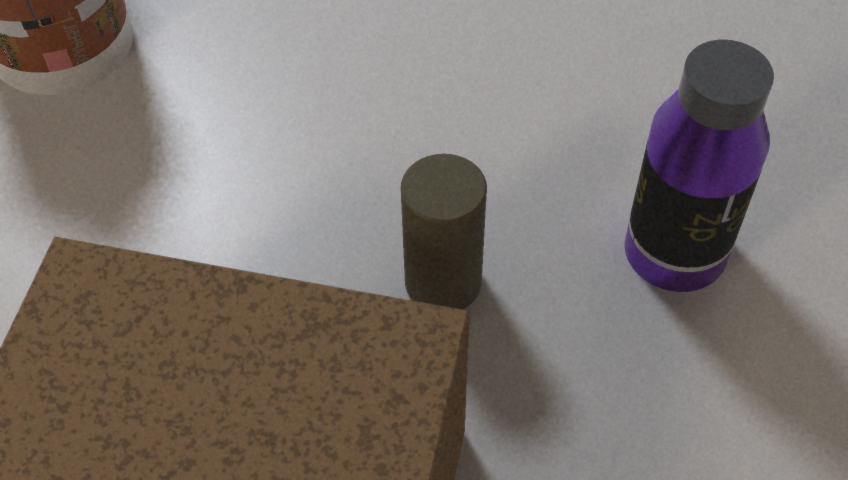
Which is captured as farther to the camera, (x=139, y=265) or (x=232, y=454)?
(x=139, y=265)

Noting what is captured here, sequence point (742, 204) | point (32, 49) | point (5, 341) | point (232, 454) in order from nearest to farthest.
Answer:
point (232, 454) → point (5, 341) → point (742, 204) → point (32, 49)

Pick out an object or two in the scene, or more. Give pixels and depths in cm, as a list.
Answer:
- bottle (700, 167): 40.5 cm

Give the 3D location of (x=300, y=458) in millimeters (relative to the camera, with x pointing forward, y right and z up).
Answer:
(333, -36, -63)

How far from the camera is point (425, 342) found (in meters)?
0.354

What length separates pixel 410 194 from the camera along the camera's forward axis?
41.7 centimetres

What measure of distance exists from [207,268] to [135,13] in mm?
237

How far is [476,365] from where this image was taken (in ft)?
1.476

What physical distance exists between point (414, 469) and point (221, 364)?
68mm

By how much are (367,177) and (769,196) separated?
0.567 feet

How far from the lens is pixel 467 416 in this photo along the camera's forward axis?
0.437 metres

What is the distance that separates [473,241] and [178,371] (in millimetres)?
128

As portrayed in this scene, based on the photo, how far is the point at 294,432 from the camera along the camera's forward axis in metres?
0.337

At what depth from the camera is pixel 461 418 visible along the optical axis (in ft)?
1.327

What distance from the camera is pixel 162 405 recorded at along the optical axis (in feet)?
1.124

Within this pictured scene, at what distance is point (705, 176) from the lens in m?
0.407

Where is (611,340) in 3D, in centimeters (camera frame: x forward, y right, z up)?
(45.6, 7.4, -4.0)

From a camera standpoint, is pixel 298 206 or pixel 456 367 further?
pixel 298 206
